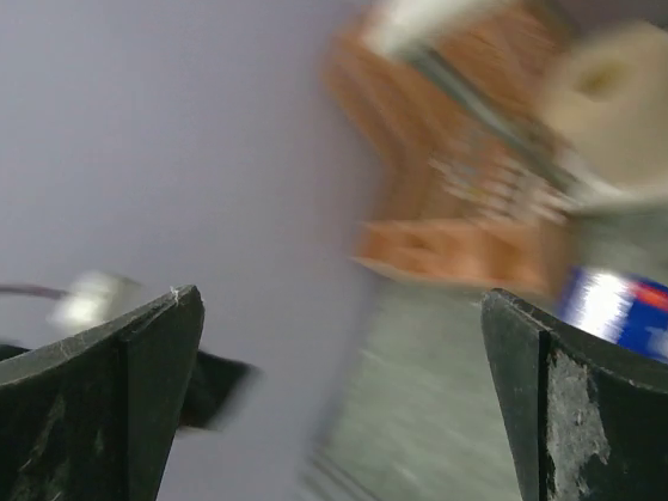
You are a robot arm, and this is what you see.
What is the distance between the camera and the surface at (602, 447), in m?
0.08

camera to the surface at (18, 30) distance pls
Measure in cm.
57

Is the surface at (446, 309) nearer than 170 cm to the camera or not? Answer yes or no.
yes

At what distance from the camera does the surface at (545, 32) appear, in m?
0.55

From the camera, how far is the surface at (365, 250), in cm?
79

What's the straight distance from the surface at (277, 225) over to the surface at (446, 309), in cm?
29

